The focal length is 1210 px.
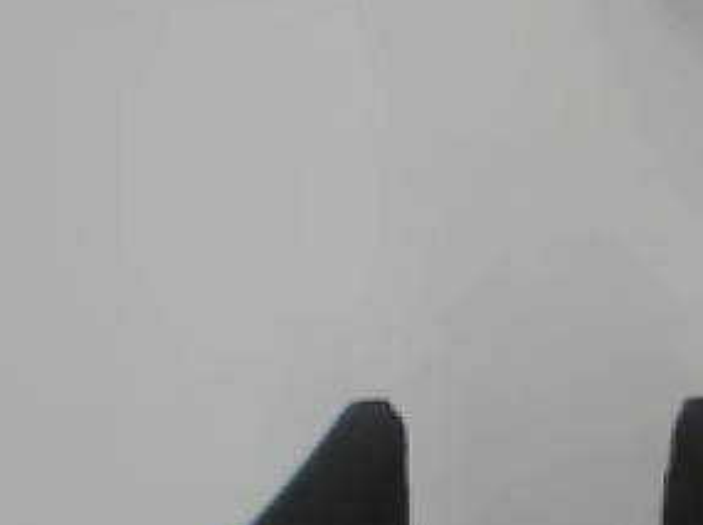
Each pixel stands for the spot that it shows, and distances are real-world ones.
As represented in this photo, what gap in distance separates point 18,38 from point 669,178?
251 millimetres

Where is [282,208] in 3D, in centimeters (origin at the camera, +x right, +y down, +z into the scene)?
(-2.4, -1.9, 42.4)

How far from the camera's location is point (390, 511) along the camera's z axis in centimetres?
10.6

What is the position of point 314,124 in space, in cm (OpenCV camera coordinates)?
(-1.3, -5.0, 44.3)

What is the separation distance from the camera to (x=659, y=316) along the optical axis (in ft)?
1.265

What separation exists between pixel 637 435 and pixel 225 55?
212mm

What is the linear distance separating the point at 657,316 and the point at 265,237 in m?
0.134

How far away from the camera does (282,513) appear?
0.097 metres

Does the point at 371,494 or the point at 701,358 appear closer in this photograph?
the point at 371,494

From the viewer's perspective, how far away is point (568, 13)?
1.510 ft

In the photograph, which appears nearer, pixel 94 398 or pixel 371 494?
pixel 371 494

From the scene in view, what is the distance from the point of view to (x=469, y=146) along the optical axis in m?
0.430

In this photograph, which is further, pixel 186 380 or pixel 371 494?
pixel 186 380

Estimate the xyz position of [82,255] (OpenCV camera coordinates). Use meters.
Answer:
(-0.088, -0.003, 0.422)

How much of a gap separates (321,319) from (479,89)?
10.9 centimetres

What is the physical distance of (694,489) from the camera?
3.87 inches

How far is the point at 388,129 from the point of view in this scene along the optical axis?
0.438 meters

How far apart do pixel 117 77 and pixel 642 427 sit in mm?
233

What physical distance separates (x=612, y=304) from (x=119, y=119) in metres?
0.191

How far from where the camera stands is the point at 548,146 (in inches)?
16.80

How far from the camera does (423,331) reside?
39.2 centimetres
